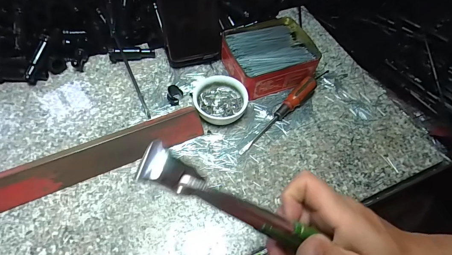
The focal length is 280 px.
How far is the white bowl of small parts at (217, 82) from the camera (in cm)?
38.3
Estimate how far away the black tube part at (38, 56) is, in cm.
38.6
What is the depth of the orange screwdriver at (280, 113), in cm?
37.9
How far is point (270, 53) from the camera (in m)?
0.393
